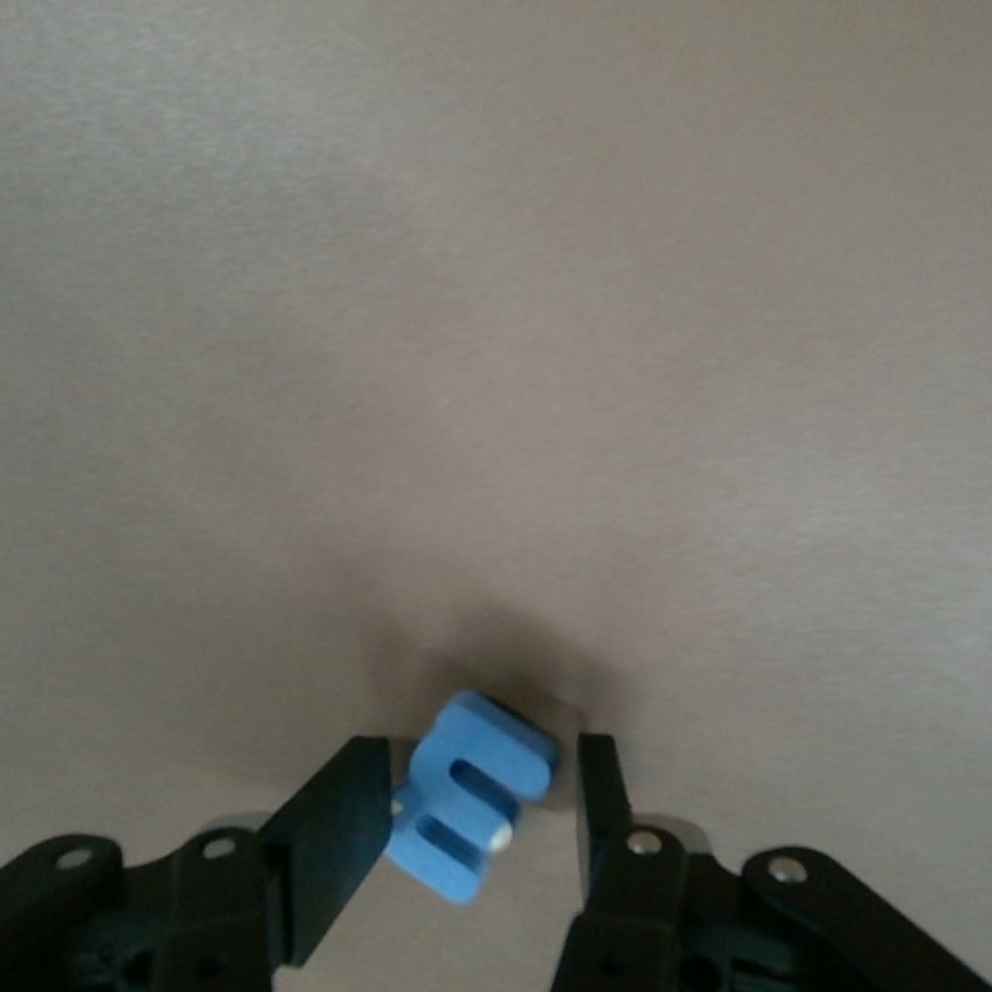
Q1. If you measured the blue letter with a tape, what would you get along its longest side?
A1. 3.5 centimetres

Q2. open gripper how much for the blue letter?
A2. 2.3 centimetres

